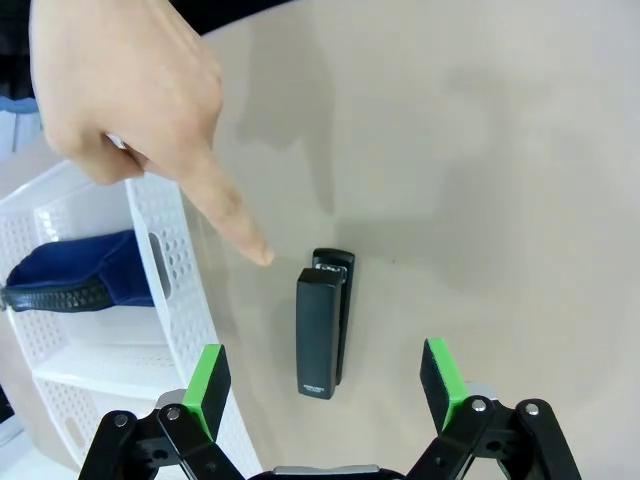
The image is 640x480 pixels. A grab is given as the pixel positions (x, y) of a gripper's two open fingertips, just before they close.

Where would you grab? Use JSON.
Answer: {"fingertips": [[294, 325], [356, 336]]}

